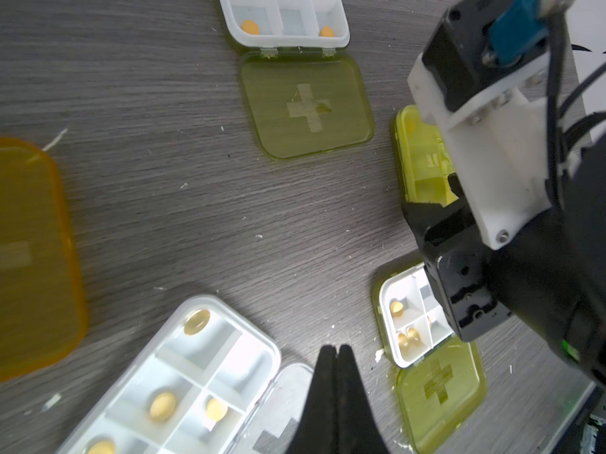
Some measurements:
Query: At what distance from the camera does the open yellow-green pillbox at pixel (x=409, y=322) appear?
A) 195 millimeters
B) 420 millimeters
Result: A
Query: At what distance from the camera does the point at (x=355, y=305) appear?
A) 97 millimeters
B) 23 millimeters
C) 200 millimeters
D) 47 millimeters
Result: C
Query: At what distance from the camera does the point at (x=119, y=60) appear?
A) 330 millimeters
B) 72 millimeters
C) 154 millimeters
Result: C
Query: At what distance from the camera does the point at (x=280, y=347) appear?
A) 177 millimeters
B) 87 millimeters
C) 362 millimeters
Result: A
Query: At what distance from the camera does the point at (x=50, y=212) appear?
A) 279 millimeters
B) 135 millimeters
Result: B
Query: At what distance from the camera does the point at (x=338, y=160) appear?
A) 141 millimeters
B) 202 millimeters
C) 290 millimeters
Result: B
